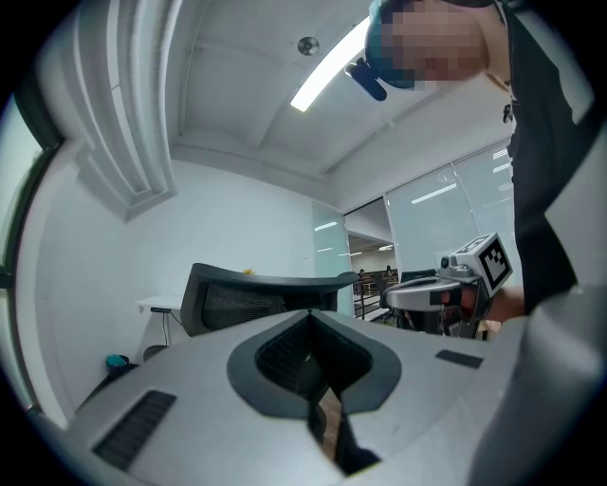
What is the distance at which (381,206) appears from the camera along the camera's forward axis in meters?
2.788

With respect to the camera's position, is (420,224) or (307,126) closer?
(420,224)

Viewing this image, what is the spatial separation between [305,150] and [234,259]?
8.084 ft

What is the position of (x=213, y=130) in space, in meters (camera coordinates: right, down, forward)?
(-1.558, -1.862, 1.816)

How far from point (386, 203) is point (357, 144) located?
126.6 cm

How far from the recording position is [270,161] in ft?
7.832

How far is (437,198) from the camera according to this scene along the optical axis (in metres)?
1.519

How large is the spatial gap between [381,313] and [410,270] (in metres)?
1.993

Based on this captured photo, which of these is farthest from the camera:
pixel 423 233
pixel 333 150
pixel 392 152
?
pixel 333 150

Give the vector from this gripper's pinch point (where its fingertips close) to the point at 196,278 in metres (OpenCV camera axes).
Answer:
(-0.164, 0.001, 0.062)

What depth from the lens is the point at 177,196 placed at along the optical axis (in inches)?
53.15

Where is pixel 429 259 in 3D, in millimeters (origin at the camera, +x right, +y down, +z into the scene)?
(1660, 256, 1584)

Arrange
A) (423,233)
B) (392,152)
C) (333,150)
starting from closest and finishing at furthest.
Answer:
(423,233)
(392,152)
(333,150)

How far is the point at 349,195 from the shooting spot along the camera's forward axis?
2810mm

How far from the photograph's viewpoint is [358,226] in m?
3.428

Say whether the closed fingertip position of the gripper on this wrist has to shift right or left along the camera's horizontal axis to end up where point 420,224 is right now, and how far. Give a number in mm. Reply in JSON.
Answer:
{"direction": "right", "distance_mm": 1610}

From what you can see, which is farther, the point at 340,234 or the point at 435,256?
the point at 340,234

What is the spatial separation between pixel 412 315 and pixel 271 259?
1807 millimetres

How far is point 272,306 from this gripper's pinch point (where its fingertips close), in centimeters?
10.2

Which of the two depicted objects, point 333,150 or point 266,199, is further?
point 333,150

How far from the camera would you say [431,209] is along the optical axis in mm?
1596

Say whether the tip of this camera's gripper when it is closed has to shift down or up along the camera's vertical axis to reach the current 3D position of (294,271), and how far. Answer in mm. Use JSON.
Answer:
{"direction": "down", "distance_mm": 381}

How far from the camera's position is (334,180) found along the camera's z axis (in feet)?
10.415

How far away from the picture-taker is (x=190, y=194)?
56.88 inches

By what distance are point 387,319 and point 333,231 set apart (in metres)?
2.448

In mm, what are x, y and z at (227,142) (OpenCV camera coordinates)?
(-1330, -1649, 1960)

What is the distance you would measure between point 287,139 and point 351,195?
164.7 cm
